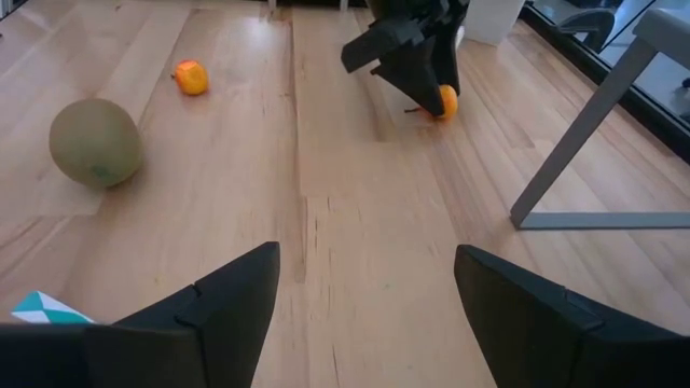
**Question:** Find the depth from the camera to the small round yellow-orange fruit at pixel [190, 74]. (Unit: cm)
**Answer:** ~32.7 centimetres.

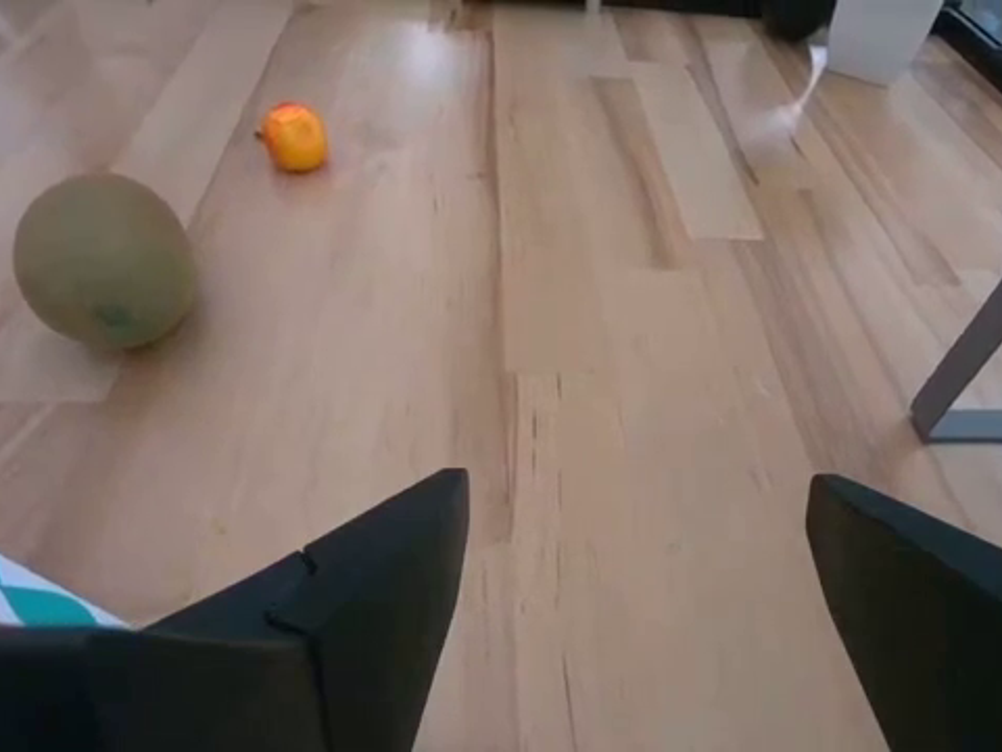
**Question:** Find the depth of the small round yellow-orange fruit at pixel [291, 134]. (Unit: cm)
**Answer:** ~32.4 centimetres.

